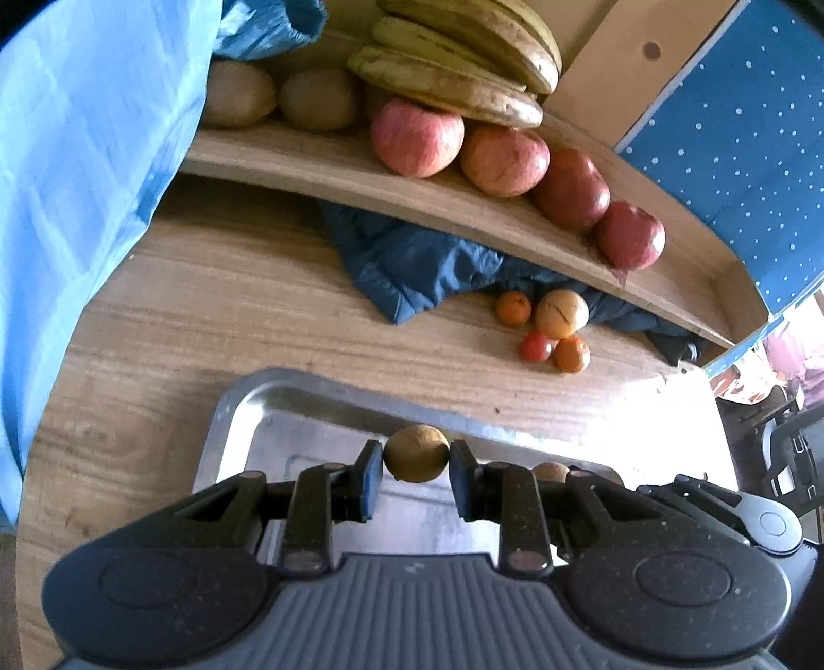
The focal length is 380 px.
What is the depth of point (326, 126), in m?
0.22
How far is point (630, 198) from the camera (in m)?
0.32
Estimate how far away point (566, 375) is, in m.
0.31
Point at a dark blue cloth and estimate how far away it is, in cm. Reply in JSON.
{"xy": [407, 268], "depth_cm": 25.8}
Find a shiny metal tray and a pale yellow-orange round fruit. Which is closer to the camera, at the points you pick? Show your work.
Shiny metal tray: pixel (281, 422), depth ≈ 19.8 cm
Pale yellow-orange round fruit: pixel (562, 313), depth ≈ 28.6 cm
Comparison: 19.8 < 28.6
Answer: shiny metal tray
